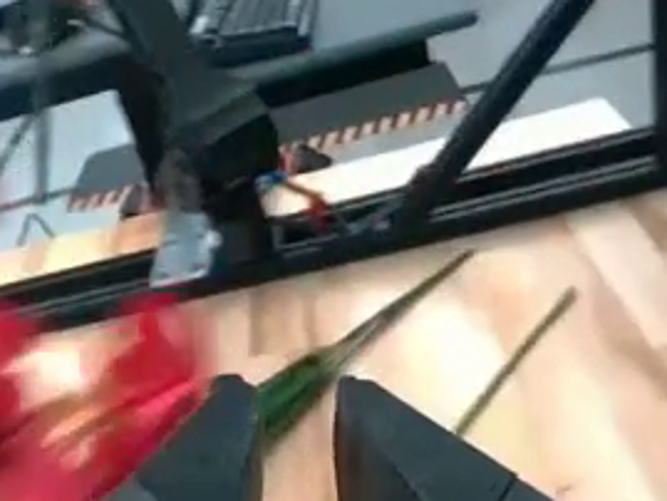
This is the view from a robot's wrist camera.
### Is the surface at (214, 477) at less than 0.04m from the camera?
No.

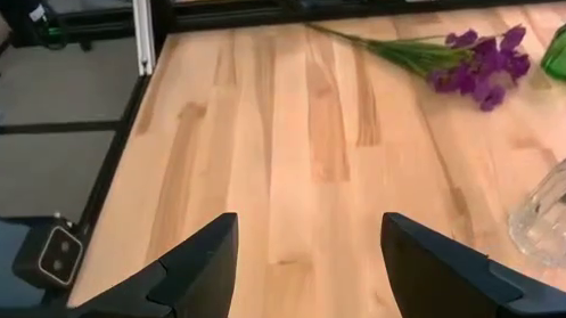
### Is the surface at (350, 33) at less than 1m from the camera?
Yes.

